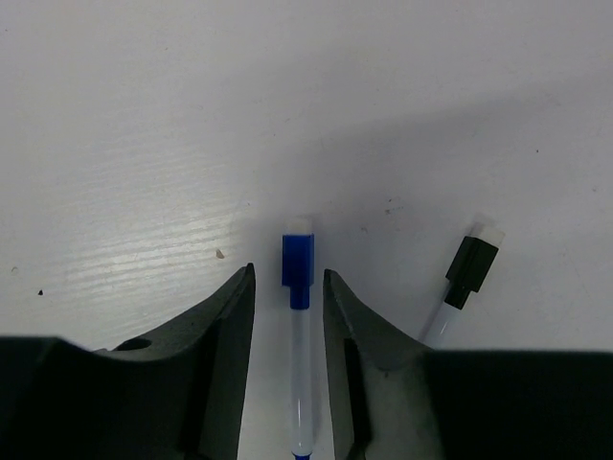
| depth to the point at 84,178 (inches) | 6.5 |
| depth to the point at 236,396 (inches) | 4.3 |
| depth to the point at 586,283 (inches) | 7.2 |
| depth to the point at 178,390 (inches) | 2.4 |
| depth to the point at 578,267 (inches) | 7.2 |
